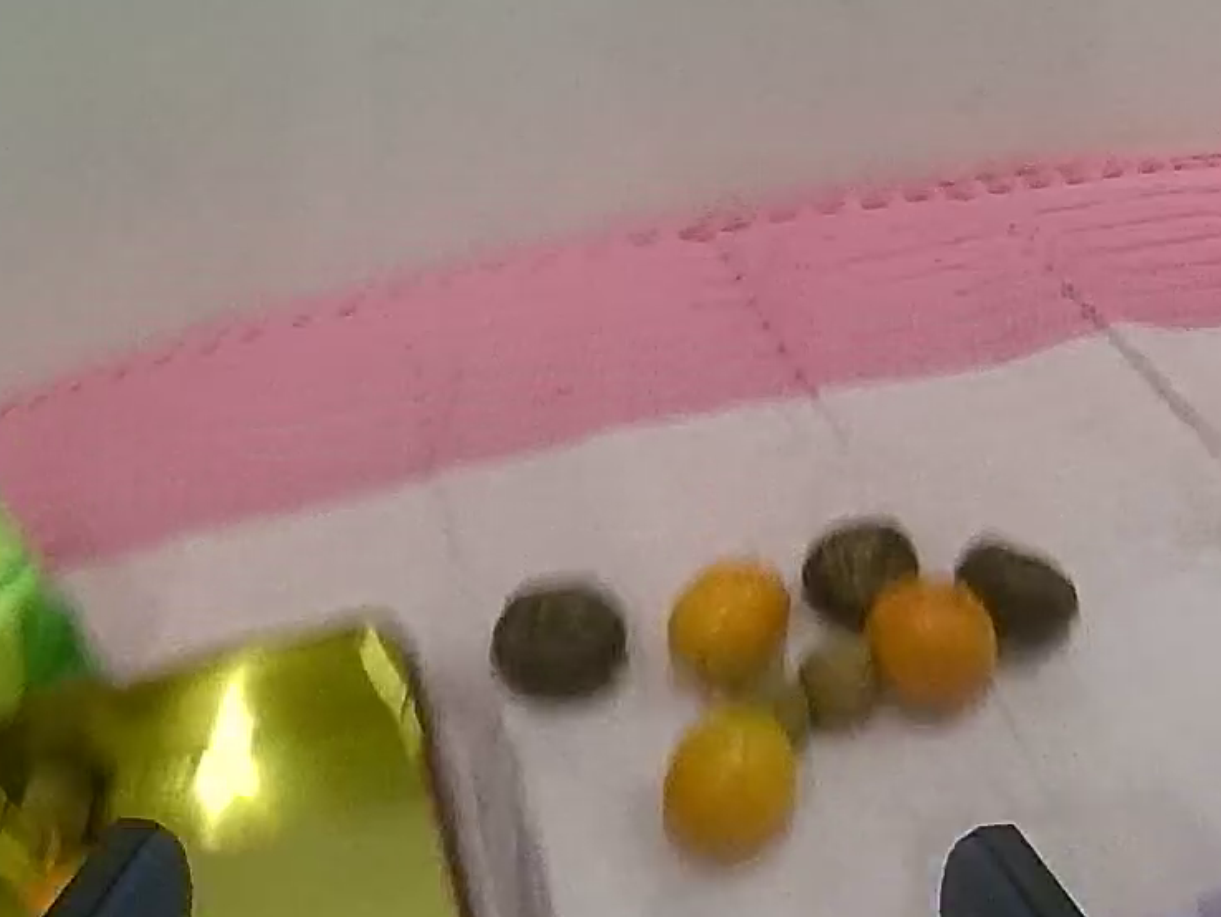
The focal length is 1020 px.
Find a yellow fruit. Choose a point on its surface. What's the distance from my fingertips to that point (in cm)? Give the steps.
Where the fingertips would meet: at (560, 812), depth ≈ 13.1 cm
Yellow fruit: at (727, 796), depth ≈ 26.0 cm
Forward = object depth − fingertip depth = 26.0 − 13.1 = 12.9 cm
Right of the fingertips ≈ 4.3 cm
Down from the fingertips ≈ 3.1 cm
Distance = √(forward² + right² + down²) = √(12.9² + 4.3² + 3.1²) = 13.9 cm
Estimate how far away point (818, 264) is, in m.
0.475
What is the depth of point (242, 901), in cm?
28.7
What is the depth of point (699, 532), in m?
0.365
